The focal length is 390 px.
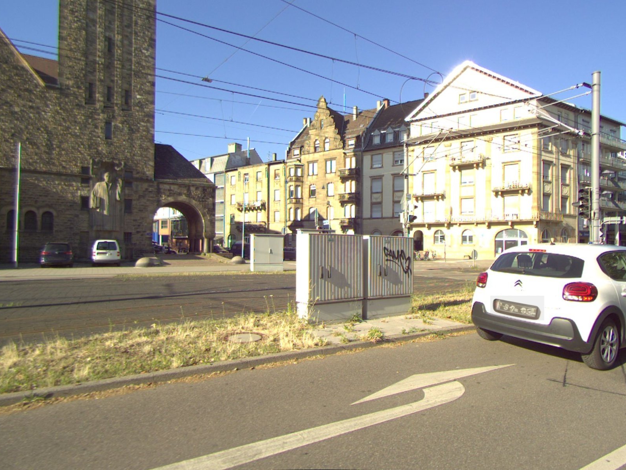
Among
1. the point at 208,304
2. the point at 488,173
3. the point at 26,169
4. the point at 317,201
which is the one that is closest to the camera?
the point at 208,304

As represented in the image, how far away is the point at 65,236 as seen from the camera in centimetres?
3072

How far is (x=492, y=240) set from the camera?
46831 millimetres

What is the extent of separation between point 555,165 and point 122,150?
4771cm

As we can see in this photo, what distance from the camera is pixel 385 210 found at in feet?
181

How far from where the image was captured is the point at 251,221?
70254 mm

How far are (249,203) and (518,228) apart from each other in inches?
1747

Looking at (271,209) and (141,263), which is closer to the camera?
(141,263)

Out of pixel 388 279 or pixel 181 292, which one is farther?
pixel 181 292

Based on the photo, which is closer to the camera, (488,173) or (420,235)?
(488,173)

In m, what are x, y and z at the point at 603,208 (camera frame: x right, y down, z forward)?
(42.84, -3.80, 55.66)

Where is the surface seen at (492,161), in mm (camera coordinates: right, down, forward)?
(22088, -8724, 46934)

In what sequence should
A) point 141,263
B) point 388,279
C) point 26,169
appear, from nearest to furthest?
1. point 388,279
2. point 141,263
3. point 26,169

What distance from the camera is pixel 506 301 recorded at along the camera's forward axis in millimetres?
5250

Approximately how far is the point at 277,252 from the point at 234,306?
36.9 feet

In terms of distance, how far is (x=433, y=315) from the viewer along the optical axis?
276 inches

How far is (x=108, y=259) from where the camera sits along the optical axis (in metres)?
27.3

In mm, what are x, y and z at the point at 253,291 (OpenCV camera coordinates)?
(-1610, 1471, 10434)

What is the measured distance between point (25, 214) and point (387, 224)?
1614 inches

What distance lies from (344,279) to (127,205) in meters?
31.5

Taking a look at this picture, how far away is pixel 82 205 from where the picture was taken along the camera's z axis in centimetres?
3160

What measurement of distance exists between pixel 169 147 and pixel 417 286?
32.2m

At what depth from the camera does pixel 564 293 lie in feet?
14.9
